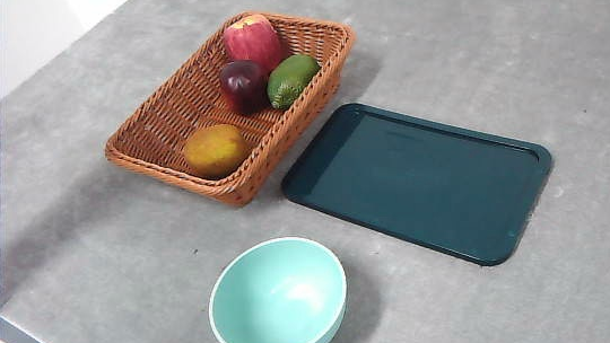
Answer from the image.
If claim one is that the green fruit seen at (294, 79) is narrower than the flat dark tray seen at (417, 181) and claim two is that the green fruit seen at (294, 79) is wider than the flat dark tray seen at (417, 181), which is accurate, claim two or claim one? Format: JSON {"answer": "claim one"}
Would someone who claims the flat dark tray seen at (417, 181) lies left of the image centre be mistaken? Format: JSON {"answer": "yes"}
